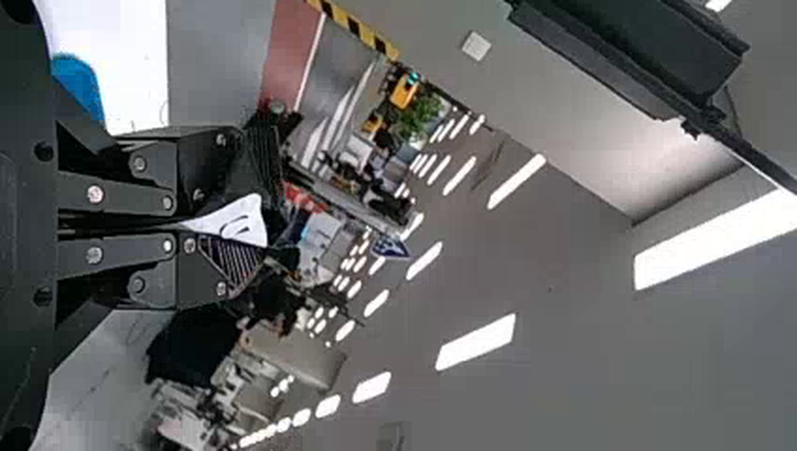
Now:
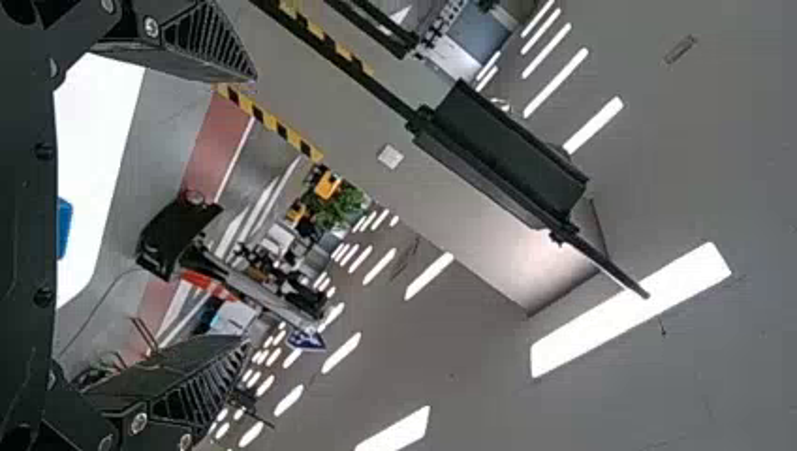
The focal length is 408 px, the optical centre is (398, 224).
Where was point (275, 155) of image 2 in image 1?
[348, 62]
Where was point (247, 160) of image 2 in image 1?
[321, 68]
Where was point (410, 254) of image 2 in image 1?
[492, 163]
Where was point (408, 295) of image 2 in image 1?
[491, 205]
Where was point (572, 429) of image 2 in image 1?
[684, 345]
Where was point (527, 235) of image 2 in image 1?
[640, 131]
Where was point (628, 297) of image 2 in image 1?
[773, 201]
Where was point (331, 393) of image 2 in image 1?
[417, 299]
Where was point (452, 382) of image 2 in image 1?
[541, 291]
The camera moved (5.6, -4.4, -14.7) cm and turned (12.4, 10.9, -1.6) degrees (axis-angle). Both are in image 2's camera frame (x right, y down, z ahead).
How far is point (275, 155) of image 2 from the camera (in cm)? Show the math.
Same point in image 1: (348, 62)
Lens distortion: small
With the camera's turn undone = (348, 62) rotated by (-12.4, -10.9, 1.6) degrees = (275, 151)
Shift in y = 151 - 155 = -4 px, too small to triangulate
Depth by eye: about 522.6 cm
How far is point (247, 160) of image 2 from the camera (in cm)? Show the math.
Same point in image 1: (321, 68)
Lens distortion: small
With the camera's turn undone = (321, 68) rotated by (-12.4, -10.9, 1.6) degrees = (247, 154)
Shift in y = 154 - 160 = -6 px, too small to triangulate
Depth by eye: about 423.8 cm
